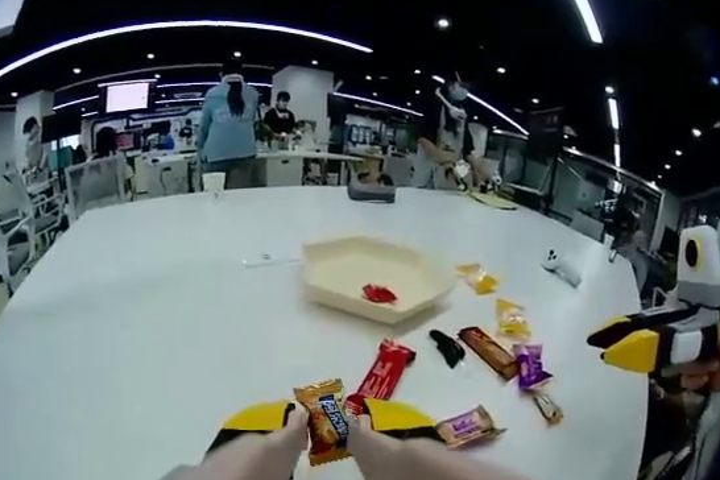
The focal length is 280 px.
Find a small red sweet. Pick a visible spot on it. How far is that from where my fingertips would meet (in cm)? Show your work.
Where the fingertips would meet: at (315, 377), depth ≈ 12.4 cm
Small red sweet: at (379, 294), depth ≈ 34.4 cm
Forward = object depth - fingertip depth = 34.4 - 12.4 = 22.0 cm
Right of the fingertips ≈ 7.6 cm
Down from the fingertips ≈ -2.0 cm
Distance = √(forward² + right² + down²) = √(22.0² + 7.6² + (-2.0)²) = 23.4 cm
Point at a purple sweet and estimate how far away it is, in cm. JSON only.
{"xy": [530, 367], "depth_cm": 22.2}
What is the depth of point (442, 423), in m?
0.176
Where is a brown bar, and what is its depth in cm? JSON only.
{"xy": [488, 351], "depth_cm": 25.7}
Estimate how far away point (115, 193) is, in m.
1.509
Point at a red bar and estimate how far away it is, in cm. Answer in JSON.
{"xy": [385, 369], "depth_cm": 23.1}
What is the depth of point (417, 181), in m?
1.605
